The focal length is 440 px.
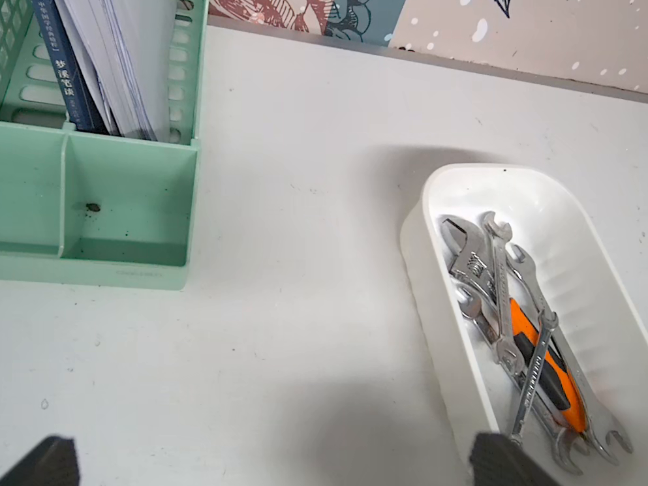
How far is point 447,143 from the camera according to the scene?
1.626 ft

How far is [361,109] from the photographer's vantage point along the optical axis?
47.6 centimetres

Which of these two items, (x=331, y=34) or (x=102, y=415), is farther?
(x=331, y=34)

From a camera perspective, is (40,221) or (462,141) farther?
(462,141)

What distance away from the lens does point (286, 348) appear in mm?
344

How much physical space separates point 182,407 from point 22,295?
0.136 meters

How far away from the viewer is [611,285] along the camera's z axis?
0.395 m

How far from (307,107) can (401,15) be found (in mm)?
193

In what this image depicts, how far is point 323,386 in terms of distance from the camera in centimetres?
34.3

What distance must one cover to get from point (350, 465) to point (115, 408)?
167 millimetres

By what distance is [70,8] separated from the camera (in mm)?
195

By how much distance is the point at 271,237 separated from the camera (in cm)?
37.8

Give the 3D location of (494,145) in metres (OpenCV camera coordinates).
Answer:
(0.191, -0.106, 0.519)

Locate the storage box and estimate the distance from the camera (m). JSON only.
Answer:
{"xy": [607, 295], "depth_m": 0.397}

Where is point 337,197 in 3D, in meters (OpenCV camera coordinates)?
(0.010, -0.042, 0.418)

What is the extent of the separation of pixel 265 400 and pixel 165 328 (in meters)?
0.088

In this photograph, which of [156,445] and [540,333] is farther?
[540,333]

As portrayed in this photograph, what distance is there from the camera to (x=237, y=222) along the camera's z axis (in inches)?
14.66
